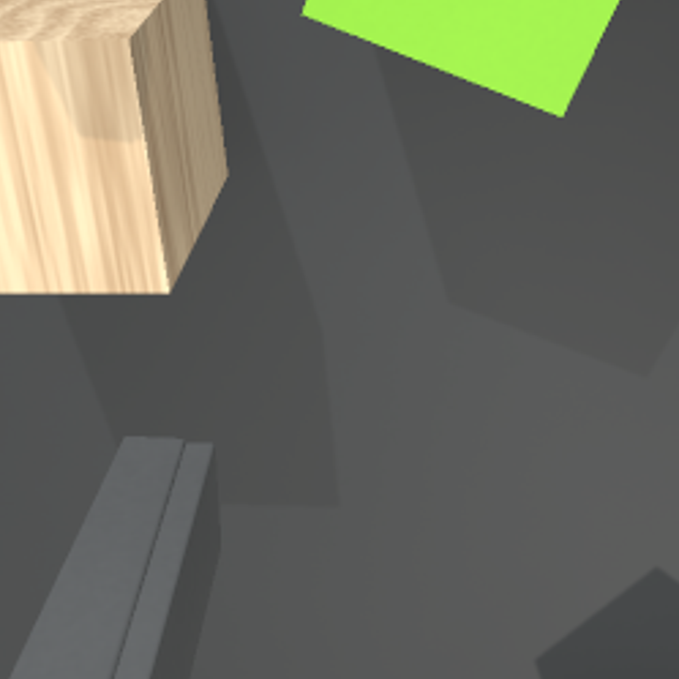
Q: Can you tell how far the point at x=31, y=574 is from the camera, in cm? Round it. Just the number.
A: 19
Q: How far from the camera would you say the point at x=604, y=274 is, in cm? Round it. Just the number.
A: 15
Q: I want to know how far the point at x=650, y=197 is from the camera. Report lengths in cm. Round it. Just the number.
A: 14
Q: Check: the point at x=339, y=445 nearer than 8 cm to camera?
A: No
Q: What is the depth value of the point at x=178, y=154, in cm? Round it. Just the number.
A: 13
